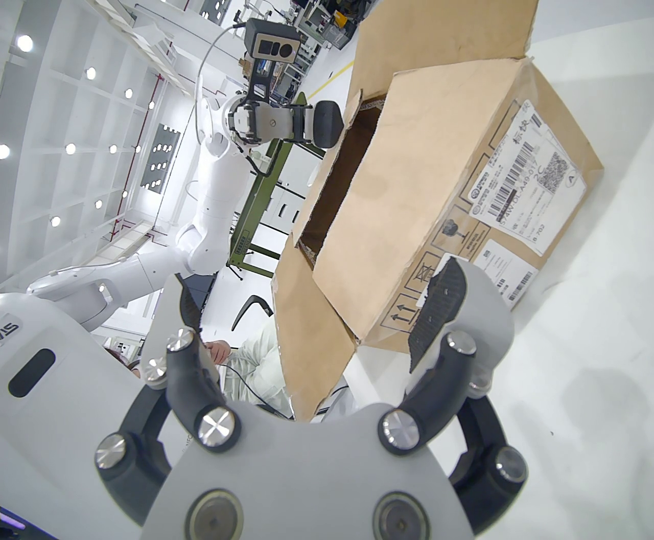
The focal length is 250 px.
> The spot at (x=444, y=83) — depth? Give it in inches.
approx. 7.5 inches
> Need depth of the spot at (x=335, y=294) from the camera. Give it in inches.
approx. 9.6 inches
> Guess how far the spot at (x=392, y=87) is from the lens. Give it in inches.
approx. 9.8 inches
